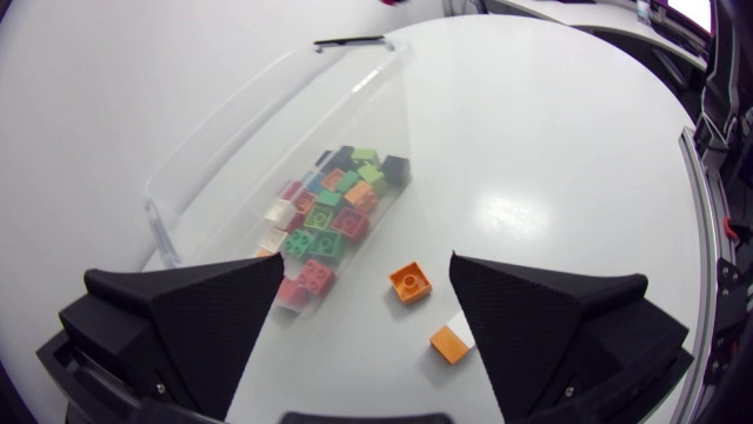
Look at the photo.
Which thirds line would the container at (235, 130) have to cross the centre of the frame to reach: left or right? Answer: right
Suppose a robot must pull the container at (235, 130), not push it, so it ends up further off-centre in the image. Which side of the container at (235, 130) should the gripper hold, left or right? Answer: left
